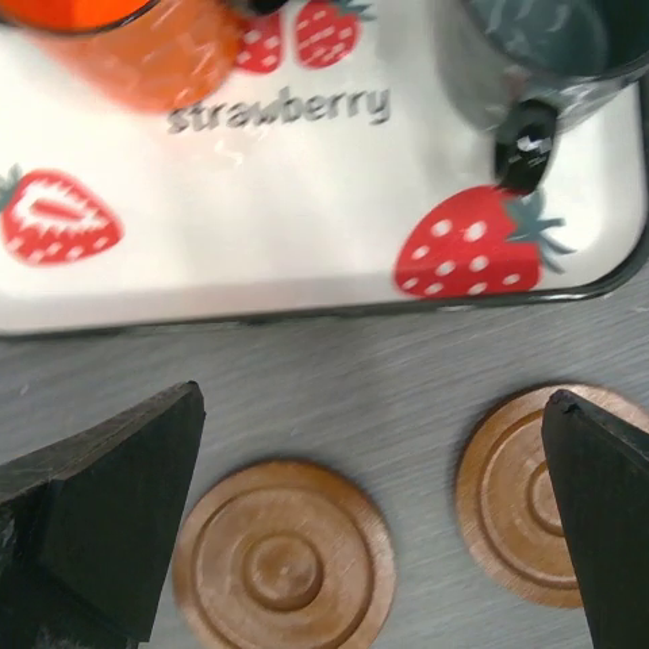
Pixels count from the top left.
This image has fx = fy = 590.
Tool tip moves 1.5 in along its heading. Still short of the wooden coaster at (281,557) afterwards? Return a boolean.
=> False
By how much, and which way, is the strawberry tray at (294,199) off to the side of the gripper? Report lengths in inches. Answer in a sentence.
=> It comes to 1.5 in to the left.
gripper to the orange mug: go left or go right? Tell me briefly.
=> Left, no doubt.
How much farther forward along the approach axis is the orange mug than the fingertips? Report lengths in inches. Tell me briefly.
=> Roughly 5.8 in.
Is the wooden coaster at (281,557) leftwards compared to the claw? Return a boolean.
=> True
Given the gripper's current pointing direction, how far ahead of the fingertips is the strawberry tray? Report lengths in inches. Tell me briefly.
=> 6.0 in in the pointing direction.
